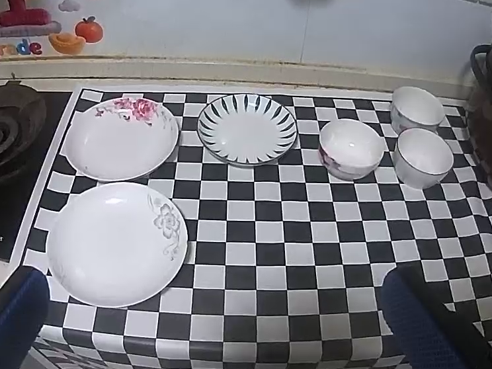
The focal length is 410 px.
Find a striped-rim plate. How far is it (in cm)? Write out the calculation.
Pixel: (248, 128)
Endpoints: (197, 133), (296, 126)
Size in pixels = √((296 − 197)² + (133 − 126)²) = 99 px
Actual size ≈ 19.0 cm
Distance from the camera = focal length × actual size ÷ size in pixels = 410 × 19.0 ÷ 99 = 78.7 cm
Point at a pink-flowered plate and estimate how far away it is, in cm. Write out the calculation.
Pixel: (121, 139)
Endpoints: (66, 157), (177, 120)
Size in pixels = √((177 − 66)² + (157 − 120)²) = 117 px
Actual size ≈ 22.1 cm
Distance from the camera = focal length × actual size ÷ size in pixels = 410 × 22.1 ÷ 117 = 77.4 cm
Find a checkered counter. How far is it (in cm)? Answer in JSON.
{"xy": [276, 242], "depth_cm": 61.5}
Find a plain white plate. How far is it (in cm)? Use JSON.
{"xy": [117, 242], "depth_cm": 61.1}
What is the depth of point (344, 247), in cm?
60.5
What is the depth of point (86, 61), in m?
0.88
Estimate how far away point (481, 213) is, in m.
0.64
